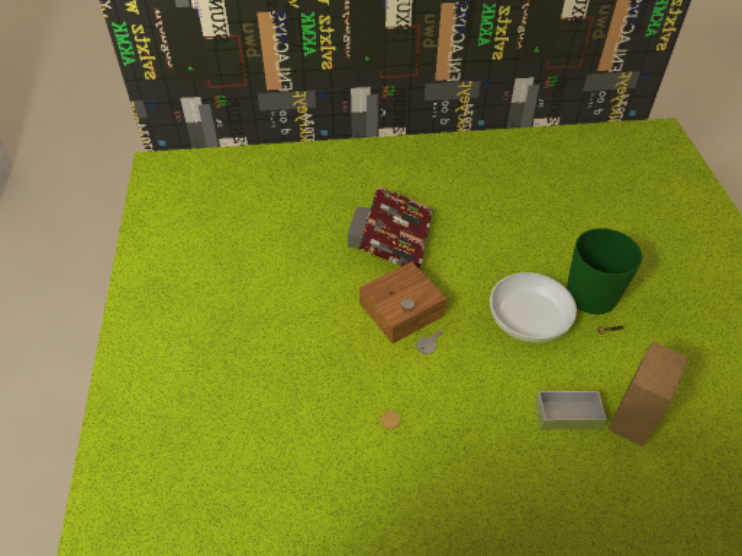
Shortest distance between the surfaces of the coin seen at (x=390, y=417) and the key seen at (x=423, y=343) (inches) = 3.4 inches
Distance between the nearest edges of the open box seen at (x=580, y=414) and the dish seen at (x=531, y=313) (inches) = 2.8 inches
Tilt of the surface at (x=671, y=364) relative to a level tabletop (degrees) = 0°
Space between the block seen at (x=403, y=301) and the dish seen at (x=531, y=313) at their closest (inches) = 2.1 inches
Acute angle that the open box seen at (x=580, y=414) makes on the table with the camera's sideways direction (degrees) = 1°
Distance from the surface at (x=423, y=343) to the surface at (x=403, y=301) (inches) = 2.2 inches
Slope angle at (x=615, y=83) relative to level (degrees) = 90°
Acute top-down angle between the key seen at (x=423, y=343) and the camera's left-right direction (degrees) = 58°
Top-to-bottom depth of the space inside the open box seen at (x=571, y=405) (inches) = 0.7 inches
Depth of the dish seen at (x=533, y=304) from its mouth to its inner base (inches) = 0.8 inches
